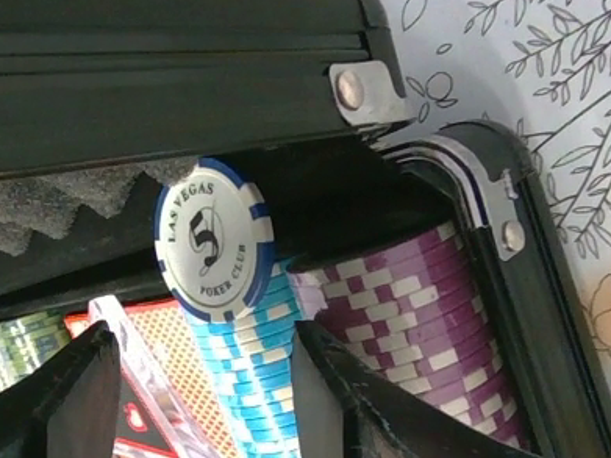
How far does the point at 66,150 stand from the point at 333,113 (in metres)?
0.05

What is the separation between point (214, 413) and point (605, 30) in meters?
0.15

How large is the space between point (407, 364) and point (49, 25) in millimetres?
95

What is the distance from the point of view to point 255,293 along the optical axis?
0.15m

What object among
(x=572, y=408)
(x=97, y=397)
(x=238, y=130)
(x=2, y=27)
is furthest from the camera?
(x=572, y=408)

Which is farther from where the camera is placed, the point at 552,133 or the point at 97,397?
the point at 552,133

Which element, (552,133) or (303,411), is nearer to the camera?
(303,411)

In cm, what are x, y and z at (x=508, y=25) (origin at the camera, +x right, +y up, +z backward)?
(4.2, 4.3, -15.1)

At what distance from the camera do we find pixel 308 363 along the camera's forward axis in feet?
0.41

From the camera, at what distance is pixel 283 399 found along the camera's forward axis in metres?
0.17

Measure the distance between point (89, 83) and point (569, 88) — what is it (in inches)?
4.18

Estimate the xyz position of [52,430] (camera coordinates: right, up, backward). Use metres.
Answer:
(-0.033, -0.026, -0.082)

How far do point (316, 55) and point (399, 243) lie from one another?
0.04 meters

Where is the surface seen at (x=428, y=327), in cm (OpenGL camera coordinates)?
(2.4, -2.0, -13.7)

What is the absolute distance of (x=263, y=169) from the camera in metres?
0.15

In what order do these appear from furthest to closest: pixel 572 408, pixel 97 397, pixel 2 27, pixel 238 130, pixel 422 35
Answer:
pixel 422 35 > pixel 572 408 > pixel 97 397 > pixel 238 130 > pixel 2 27

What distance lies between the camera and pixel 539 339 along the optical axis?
0.14m

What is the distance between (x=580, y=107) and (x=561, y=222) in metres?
0.03

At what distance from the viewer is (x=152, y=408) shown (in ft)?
0.73

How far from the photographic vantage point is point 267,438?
171mm

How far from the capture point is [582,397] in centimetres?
14.4

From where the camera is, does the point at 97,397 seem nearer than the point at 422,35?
Yes

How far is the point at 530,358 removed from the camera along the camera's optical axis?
0.432ft
